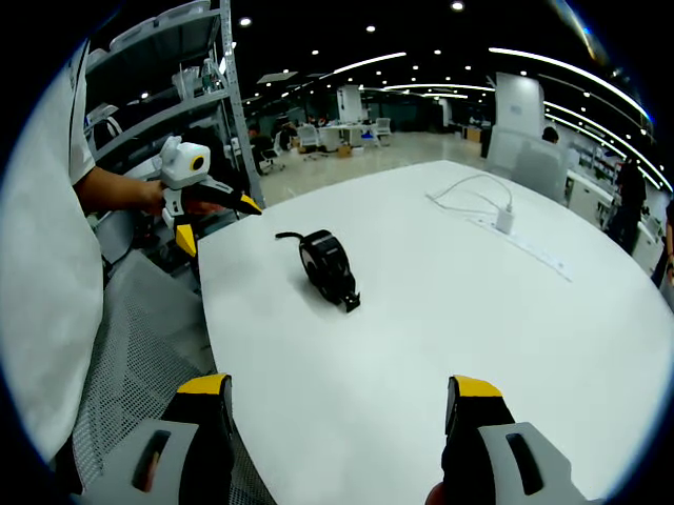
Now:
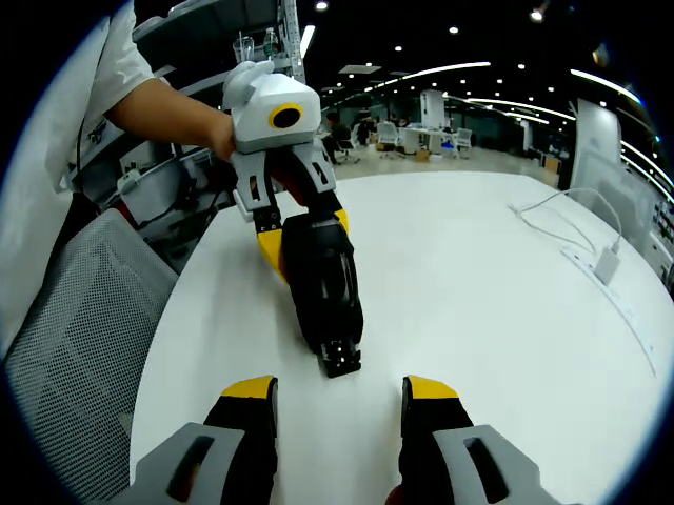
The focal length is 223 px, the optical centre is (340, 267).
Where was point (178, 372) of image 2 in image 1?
[254, 348]
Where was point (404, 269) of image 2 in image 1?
[365, 252]
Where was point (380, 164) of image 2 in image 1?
[304, 167]
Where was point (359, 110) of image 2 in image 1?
[277, 117]
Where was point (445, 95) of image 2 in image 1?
[362, 87]
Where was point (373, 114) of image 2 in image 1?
[291, 118]
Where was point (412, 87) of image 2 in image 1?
[328, 86]
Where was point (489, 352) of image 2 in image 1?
[423, 282]
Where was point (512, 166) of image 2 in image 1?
[433, 144]
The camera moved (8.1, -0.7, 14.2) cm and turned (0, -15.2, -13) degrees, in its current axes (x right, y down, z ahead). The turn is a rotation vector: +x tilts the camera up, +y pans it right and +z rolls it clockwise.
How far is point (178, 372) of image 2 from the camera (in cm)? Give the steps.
Match in image 1: (254, 348)
Lens distortion: too large to triangulate
Depth by eye ≈ 14.1 cm
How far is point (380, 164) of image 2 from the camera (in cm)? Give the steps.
Match in image 1: (304, 167)
Lens distortion: too large to triangulate
Depth by eye ≈ 349.4 cm
